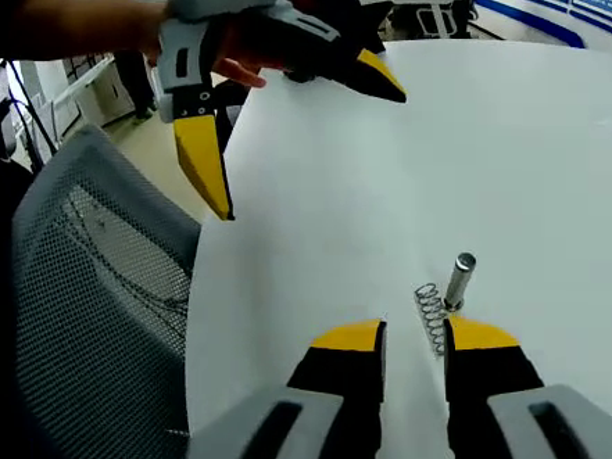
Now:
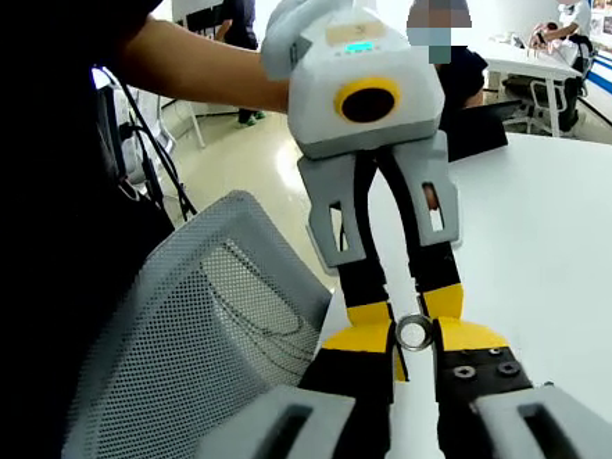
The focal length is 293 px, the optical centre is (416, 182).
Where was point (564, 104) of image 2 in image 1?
[453, 28]
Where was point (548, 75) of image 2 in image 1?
[433, 0]
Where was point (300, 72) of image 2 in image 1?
moved
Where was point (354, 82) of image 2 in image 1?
moved
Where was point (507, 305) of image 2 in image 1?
[404, 190]
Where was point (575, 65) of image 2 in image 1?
out of view
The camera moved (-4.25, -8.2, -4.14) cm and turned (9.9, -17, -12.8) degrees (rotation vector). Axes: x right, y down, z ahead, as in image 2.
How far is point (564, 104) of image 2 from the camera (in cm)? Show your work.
Same point in image 1: (453, 28)
Lens distortion: too large to triangulate
Depth ≈ 219.8 cm
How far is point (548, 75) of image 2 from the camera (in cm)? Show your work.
Same point in image 1: (433, 0)
Lens distortion: too large to triangulate
Depth ≈ 190.6 cm
